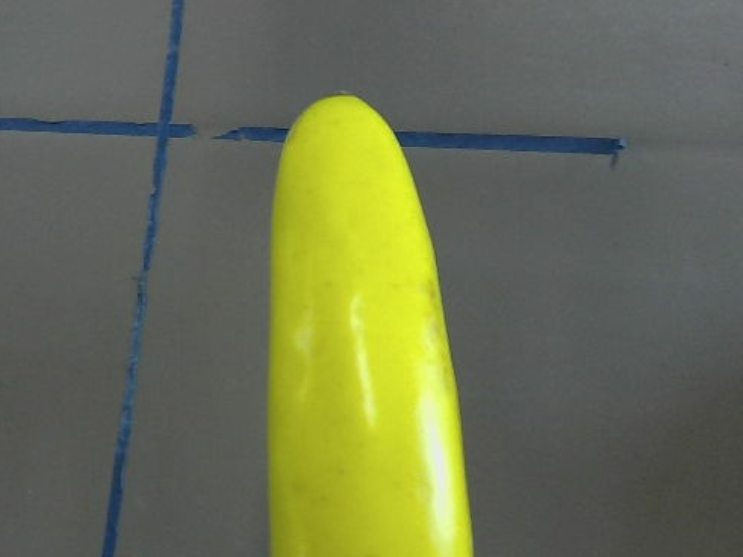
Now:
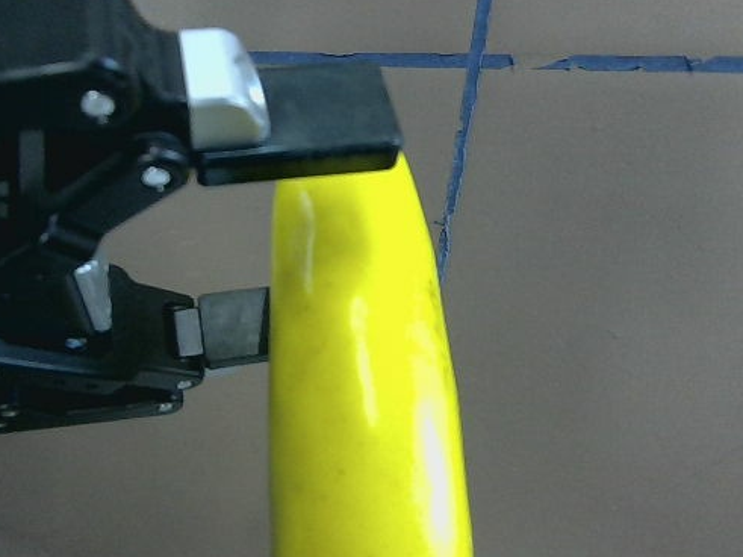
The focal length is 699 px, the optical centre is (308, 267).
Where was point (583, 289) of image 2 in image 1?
[251, 336]
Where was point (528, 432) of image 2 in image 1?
[211, 463]
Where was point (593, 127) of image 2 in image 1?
[258, 192]
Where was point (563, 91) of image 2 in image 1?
[234, 159]
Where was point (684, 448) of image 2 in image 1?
hidden
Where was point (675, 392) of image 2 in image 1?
hidden
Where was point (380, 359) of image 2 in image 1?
moved
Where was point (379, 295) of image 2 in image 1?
moved
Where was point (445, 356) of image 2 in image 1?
moved
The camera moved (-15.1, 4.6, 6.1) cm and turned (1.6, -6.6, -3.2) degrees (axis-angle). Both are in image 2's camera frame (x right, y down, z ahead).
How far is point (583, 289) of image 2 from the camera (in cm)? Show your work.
In image 1: (251, 336)
Lens distortion: small
Without the rotation = (251, 336) rotated by (-1.6, 6.6, 3.2) degrees = (327, 354)
Shift in x = 327 - 583 = -256 px
Pixels from centre = 327 - 308 = 19 px
Depth = (focal length * move right - pixels from centre * move ahead) / shift = (699 * (-15.1) - 19 * 6.1) / (-256) = (-10554.9 - 115.9) / (-256) = -10670.8 / (-256) = 41.7 cm
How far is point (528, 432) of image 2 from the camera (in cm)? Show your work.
In image 1: (211, 463)
Lens distortion: small
Without the rotation = (211, 463) rotated by (-1.6, 6.6, 3.2) degrees = (280, 479)
Shift in x = 280 - 528 = -248 px
Pixels from centre = 280 - 308 = -28 px
Depth = (focal length * move right - pixels from centre * move ahead) / shift = (699 * (-15.1) - (-28) * 6.1) / (-248) = (-10554.9 - (-170.8)) / (-248) = -10384.1 / (-248) = 41.9 cm
